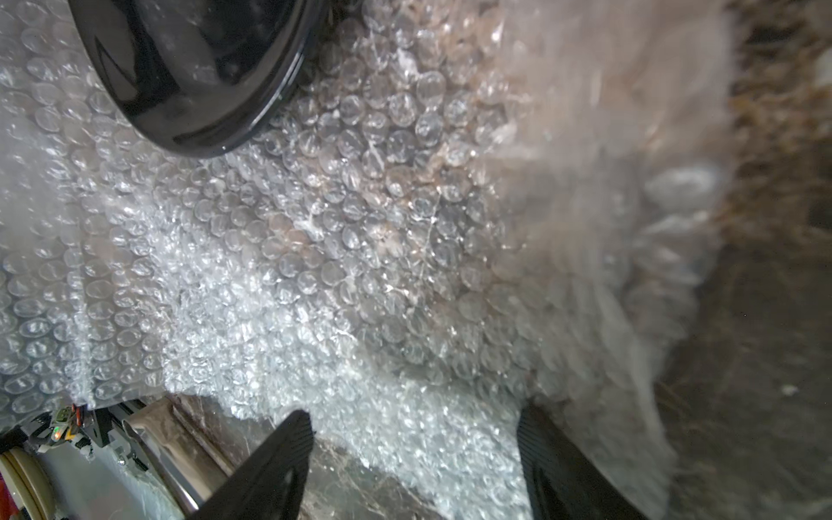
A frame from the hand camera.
Question: How far to the left or right of where the gripper is pointing is the black plate at 193,67?
Answer: Left: 3.1 in.

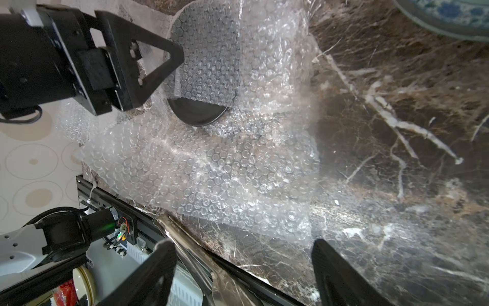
Question: How far to the left or right of where the gripper is pointing is the black dinner plate at 197,113?
Answer: Left: 2.7 in.

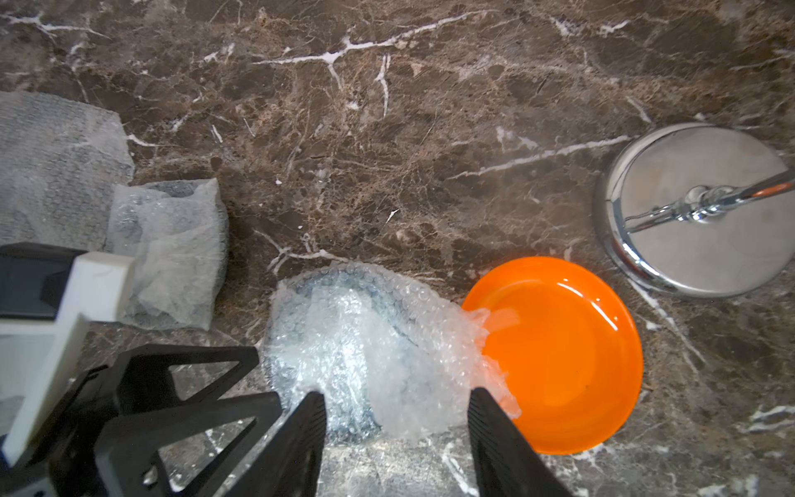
Question: How far to the left or right of where the gripper is pointing is the bright orange dinner plate at 568,357?
Answer: Right: 6.1 in.

